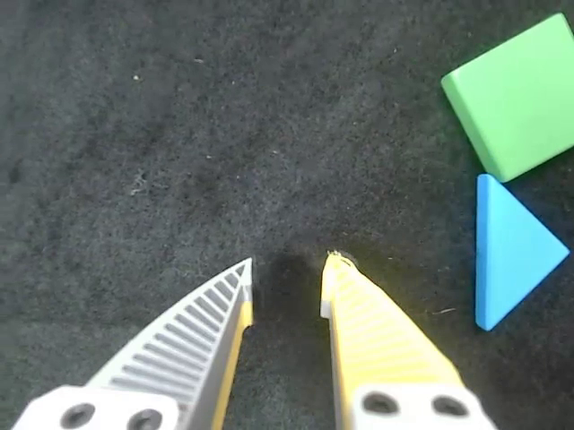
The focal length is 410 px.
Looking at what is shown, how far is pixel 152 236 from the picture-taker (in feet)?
0.433

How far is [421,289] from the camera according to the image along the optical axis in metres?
0.130

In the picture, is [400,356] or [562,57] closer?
[400,356]

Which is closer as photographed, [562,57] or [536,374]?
[562,57]

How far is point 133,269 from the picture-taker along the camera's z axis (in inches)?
5.26

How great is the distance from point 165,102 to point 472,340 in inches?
4.82

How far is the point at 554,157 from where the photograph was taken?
12.3 centimetres

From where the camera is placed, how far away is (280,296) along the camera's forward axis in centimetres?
13.2

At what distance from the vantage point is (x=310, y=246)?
13.0 centimetres

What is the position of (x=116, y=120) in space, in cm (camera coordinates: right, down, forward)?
(-5.0, -2.8, 12.8)

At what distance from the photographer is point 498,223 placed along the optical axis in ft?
0.389

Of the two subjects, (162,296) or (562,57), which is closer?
(562,57)

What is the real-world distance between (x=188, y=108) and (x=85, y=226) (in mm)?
51

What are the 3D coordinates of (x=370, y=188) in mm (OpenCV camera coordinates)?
(29, -7, 126)

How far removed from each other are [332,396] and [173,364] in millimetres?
71

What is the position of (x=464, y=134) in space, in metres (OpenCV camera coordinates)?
(0.056, -0.023, 0.123)

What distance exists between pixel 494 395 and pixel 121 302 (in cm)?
12.6

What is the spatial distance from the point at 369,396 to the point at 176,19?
0.372 ft

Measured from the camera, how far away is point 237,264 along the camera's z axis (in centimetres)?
13.2

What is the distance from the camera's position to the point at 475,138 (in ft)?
0.386

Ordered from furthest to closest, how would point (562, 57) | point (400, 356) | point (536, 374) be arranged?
point (536, 374) > point (562, 57) > point (400, 356)

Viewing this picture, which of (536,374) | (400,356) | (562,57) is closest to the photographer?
(400,356)

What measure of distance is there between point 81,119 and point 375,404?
0.377ft
